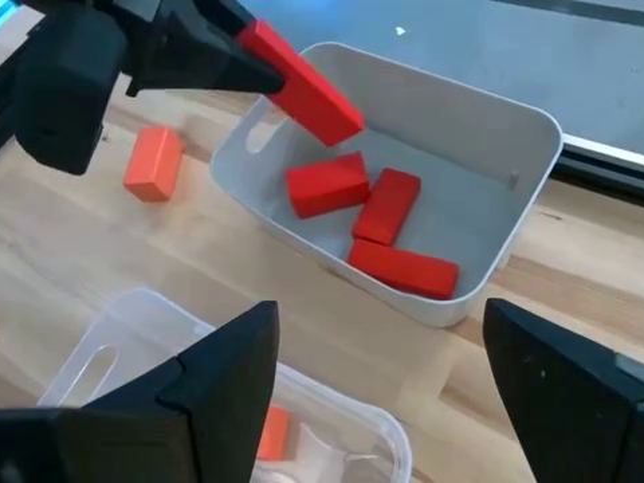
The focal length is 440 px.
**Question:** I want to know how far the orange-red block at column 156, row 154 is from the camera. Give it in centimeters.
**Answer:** About 38.6 cm.

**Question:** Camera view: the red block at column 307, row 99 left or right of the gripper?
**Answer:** Left.

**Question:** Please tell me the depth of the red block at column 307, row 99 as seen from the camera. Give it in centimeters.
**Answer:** About 25.4 cm.

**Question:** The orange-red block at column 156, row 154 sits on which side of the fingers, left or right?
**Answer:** Left.

